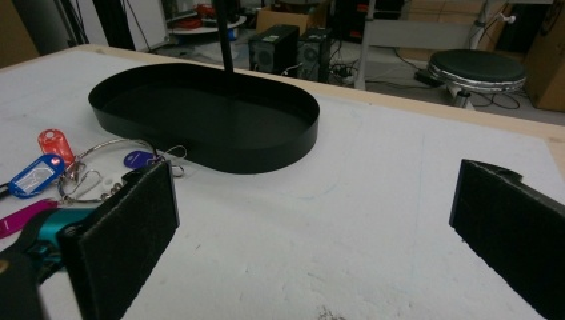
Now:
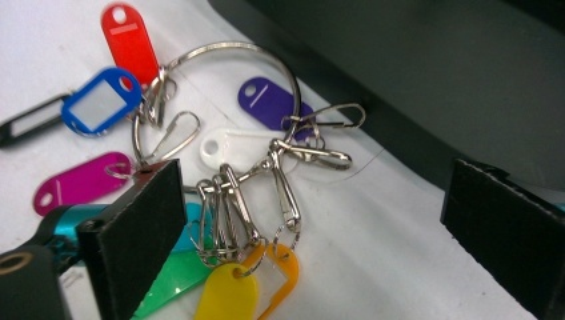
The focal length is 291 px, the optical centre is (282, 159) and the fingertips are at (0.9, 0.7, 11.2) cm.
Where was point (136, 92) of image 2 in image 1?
[61, 166]
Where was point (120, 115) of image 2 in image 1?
[48, 181]
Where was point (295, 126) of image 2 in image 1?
[153, 162]
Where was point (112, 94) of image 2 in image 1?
[45, 168]
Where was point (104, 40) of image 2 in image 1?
[38, 149]
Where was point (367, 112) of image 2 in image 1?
[187, 149]
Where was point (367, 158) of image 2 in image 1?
[193, 170]
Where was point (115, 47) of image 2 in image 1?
[47, 149]
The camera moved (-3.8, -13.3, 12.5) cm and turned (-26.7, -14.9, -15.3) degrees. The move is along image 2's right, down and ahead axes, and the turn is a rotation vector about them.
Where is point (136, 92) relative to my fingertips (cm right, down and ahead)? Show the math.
Match in image 1: (61, 166)
Lens distortion: small
With the camera's turn undone = (61, 166) rotated by (26.7, 14.9, 15.3) degrees = (165, -19)
Parallax in y = -19 − 92 = -111 px
Pixels from centre = -19 − 159 = -178 px
Depth = (focal length × move down − pixels from centre × move ahead) / parallax = (291 × (-13.3) − (-178) × 12.5) / (-111) = (-3870.3 − (-2225)) / (-111) = -1645.3 / (-111) = 14.8 cm
Right of the camera = (x − centre x) × depth / focal length = (136 − 282) × 14.8 / 291 = -7.4 cm
Down from the camera = (y − centre y) × depth / focal length = (92 − 159) × 14.8 / 291 = -3.4 cm
Offset = (right, down, depth) − fingertips = (-7.4, -3.4, 14.8) − (0.9, 0.7, 11.2) = (-8.3, -4.1, 3.6) cm
Between the fingers? no
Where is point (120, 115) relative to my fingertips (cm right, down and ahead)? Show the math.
Match in image 1: (48, 181)
Lens distortion: small
With the camera's turn undone = (48, 181) rotated by (26.7, 14.9, 15.3) degrees = (154, -5)
Parallax in y = -5 − 115 = -120 px
Pixels from centre = -5 − 159 = -164 px
Depth = (focal length × move down − pixels from centre × move ahead) / parallax = (291 × (-13.3) − (-164) × 12.5) / (-120) = (-3870.3 − (-2050)) / (-120) = -1820.3 / (-120) = 15.2 cm
Right of the camera = (x − centre x) × depth / focal length = (120 − 282) × 15.2 / 291 = -8.5 cm
Down from the camera = (y − centre y) × depth / focal length = (115 − 159) × 15.2 / 291 = -2.3 cm
Offset = (right, down, depth) − fingertips = (-8.5, -2.3, 15.2) − (0.9, 0.7, 11.2) = (-9.4, -3.0, 4.0) cm
Between the fingers? no
